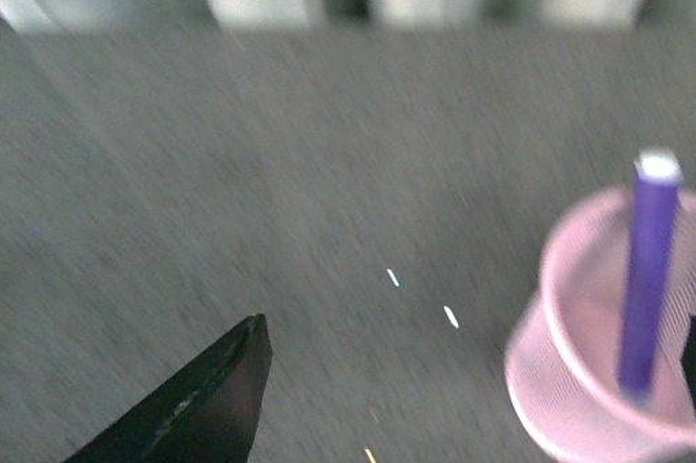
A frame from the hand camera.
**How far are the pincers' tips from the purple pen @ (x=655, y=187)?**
4 in, roughly.

